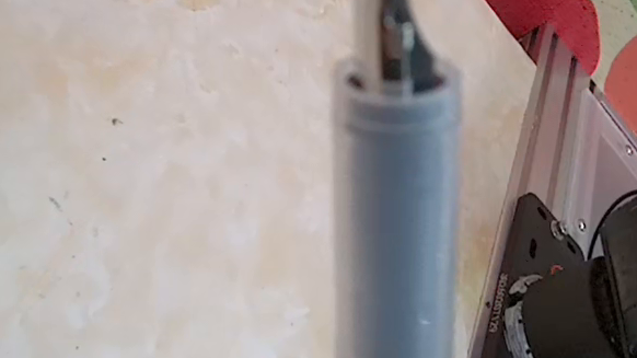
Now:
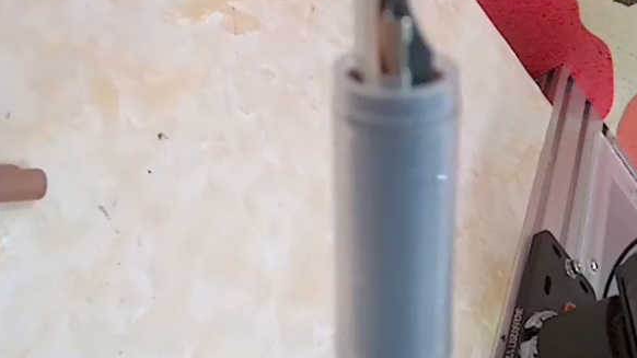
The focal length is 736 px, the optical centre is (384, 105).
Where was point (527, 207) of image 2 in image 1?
[510, 170]
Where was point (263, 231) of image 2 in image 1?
[229, 213]
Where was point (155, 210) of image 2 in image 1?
[111, 199]
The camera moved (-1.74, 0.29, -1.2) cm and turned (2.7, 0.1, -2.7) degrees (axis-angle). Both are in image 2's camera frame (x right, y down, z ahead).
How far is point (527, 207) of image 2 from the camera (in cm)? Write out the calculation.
In image 1: (510, 170)
Lens distortion: small, but non-square pixels can throw off triangulation
Estimated depth ≈ 54.4 cm
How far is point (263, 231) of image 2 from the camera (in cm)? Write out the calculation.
In image 1: (229, 213)
Lens distortion: small, but non-square pixels can throw off triangulation
Estimated depth ≈ 35.0 cm
